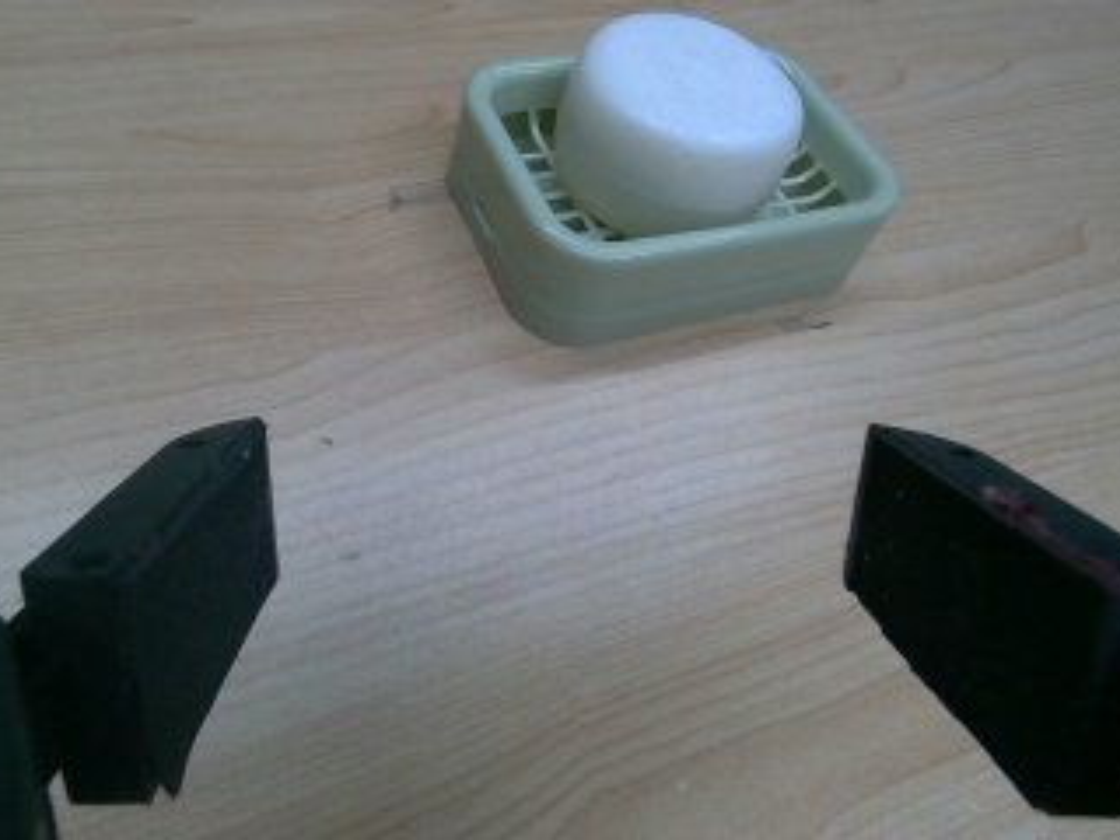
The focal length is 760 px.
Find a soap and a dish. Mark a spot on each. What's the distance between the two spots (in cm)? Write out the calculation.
Soap: at (680, 117), depth ≈ 19.4 cm
Dish: at (673, 281), depth ≈ 20.4 cm
Gap across the image ≈ 4.1 cm
Depth gap = 20.4 - 19.4 = 1.0 cm
Total distance = sqrt(gap across the image^2 + depth gap^2) = sqrt(4.1^2 + 1.0^2) = 4.2 cm
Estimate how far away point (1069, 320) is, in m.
0.256
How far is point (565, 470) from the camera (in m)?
0.192
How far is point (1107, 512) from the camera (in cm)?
21.4
